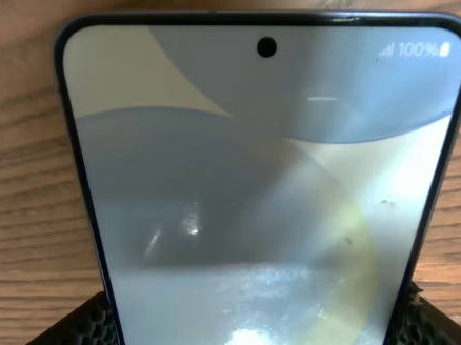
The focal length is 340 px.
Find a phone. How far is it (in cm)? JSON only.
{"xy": [262, 122], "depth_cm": 6.6}
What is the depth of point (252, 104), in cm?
6.4
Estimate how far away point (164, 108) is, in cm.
6.5
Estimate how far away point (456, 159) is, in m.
0.115
